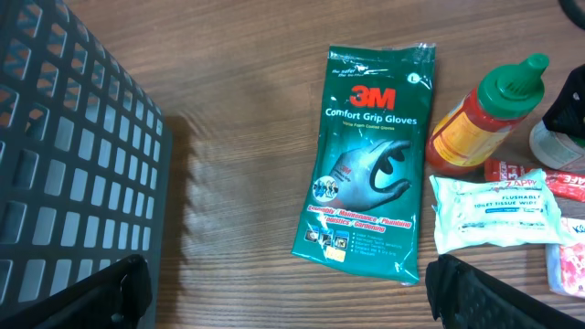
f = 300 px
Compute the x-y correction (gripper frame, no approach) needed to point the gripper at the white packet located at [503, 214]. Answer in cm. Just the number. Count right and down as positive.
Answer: [21.2, 10.3]
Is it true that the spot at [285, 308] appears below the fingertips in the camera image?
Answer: yes
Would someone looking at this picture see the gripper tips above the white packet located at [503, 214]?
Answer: no
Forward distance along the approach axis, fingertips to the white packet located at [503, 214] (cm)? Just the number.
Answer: 17.5
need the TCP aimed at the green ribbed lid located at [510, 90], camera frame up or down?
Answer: up
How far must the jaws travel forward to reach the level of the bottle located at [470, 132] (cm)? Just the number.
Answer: 17.5
